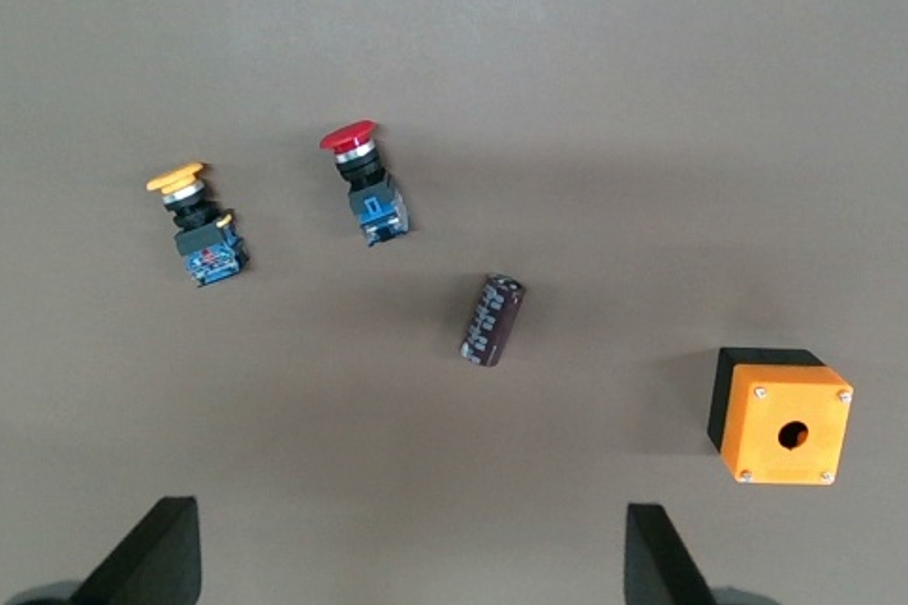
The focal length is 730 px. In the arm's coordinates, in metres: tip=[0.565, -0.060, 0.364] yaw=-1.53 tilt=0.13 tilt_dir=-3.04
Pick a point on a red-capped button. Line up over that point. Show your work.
Red-capped button: at (346, 139)
Where the gripper would land: (442, 214)
Offset right in the picture ≈ -0.060 m
Offset up in the picture ≈ 0.057 m
Picture right, in the arm's axes = (cos(yaw), sin(yaw)) = (cos(-1.53), sin(-1.53)) = (0.041, -0.999)
Picture up, in the arm's axes = (-sin(yaw), cos(yaw)) = (0.999, 0.041)
Move = offset right × picture right + offset up × picture up = -0.060 × (0.041, -0.999) + 0.057 × (0.999, 0.041) = (0.054, 0.062) m
Goal = tip + move = (0.565, -0.060) + (0.054, 0.062) = (0.619, 0.002) m
Distance to move = √(0.054² + 0.062²) = 0.082 m
Lined up to begin with (within 0.02 m)? 0.082 ≥ 0.02, so no
